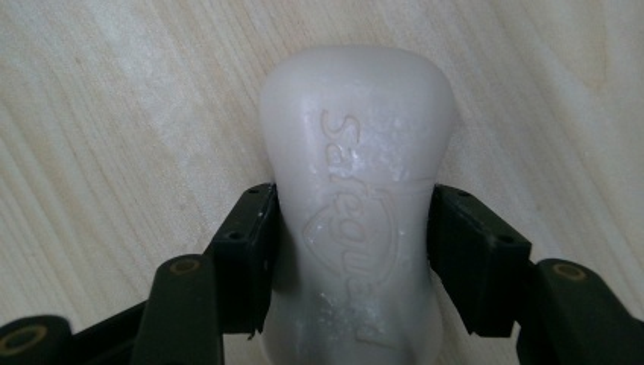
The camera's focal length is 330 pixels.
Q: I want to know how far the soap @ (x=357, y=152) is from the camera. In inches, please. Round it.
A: 3 inches
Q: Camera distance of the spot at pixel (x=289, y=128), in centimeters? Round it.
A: 8 centimeters
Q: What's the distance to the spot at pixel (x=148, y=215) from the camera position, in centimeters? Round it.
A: 11 centimeters
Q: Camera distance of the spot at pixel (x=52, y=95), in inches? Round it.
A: 4 inches
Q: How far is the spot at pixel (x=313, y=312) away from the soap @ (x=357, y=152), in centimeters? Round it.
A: 4 centimeters
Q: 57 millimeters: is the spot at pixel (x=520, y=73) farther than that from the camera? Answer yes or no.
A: yes
